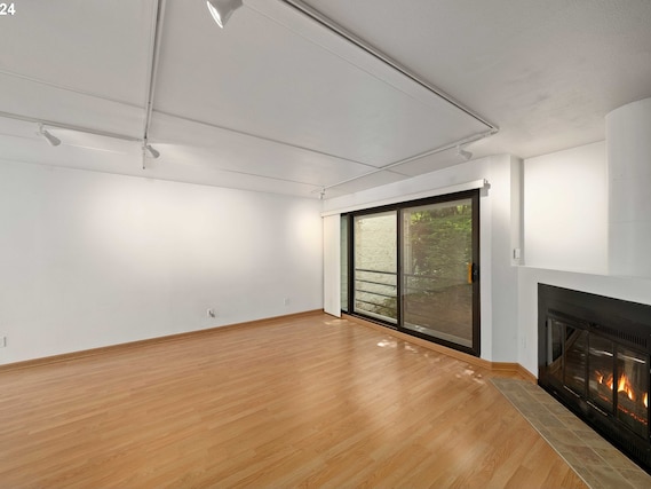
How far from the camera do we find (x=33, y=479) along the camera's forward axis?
1.66 meters

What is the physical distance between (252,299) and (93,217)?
9.00 ft

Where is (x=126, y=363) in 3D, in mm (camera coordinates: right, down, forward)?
(-2594, 1558, 3360)

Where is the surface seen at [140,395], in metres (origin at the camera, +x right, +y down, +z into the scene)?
(-1.87, 1.53, 2.60)

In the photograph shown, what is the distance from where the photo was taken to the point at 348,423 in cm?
211

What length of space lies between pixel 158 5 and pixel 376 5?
0.97m

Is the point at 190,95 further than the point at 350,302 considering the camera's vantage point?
No

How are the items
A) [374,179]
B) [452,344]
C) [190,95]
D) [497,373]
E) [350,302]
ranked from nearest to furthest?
[190,95]
[497,373]
[452,344]
[374,179]
[350,302]

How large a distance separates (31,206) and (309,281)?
441 cm

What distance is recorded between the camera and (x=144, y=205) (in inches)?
160

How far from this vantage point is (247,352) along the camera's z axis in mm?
3692

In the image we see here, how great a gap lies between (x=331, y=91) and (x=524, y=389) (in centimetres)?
336

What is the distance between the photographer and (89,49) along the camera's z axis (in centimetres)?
140

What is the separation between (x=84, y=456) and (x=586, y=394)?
3.95m

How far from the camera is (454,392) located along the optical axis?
2.54 metres

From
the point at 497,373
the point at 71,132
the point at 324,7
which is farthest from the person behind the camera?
the point at 497,373

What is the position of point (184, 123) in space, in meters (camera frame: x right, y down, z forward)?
(-1.23, -1.06, 2.25)

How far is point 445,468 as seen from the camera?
1.66 metres

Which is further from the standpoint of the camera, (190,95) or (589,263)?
(589,263)

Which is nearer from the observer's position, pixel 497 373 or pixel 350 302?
pixel 497 373

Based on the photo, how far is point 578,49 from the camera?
1.37 metres

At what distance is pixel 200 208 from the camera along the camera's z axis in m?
4.52

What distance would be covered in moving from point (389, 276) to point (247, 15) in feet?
13.6
